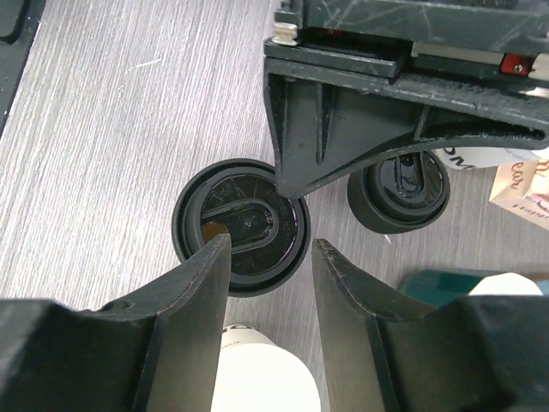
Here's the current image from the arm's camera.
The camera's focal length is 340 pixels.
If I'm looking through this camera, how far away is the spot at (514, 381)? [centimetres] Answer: 2.9
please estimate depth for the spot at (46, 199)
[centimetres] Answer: 29.3
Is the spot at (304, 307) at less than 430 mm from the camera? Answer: yes
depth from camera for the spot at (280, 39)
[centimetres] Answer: 11.7
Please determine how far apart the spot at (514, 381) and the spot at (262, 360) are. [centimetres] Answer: 20.0
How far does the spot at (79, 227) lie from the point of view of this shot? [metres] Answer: 0.296
